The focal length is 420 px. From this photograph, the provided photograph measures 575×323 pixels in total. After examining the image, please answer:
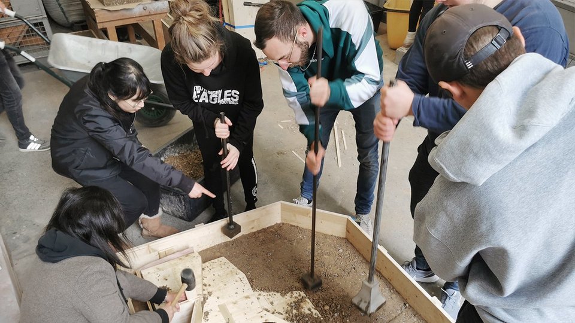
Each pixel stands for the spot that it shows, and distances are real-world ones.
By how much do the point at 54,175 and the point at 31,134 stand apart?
516 millimetres

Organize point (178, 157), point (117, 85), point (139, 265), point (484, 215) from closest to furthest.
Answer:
point (484, 215), point (117, 85), point (139, 265), point (178, 157)

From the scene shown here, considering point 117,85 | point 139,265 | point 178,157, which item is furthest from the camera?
point 178,157

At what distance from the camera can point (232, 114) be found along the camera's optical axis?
2.22 metres

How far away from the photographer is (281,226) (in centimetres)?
241

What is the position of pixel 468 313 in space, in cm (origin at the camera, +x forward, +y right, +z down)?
(122, 53, 44)

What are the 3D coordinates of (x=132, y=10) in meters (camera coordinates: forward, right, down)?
(3.76, -1.38, -1.35)

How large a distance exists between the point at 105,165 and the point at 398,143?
7.29 ft

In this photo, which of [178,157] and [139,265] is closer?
[139,265]

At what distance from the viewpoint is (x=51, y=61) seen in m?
3.03

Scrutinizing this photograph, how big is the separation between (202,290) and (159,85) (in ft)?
5.44

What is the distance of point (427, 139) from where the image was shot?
71.1 inches

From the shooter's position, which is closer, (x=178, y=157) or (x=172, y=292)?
(x=172, y=292)

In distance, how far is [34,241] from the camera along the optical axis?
98.7 inches

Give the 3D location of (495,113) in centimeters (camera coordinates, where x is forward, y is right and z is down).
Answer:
(78, 38, -9)

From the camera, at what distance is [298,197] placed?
2.87 m

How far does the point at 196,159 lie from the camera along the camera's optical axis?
9.64ft

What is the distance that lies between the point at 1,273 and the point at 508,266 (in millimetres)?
1901

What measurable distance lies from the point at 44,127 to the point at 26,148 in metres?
0.34

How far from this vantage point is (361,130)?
7.36ft

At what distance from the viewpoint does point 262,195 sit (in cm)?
291

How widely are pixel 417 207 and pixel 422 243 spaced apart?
90 millimetres

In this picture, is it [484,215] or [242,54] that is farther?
[242,54]
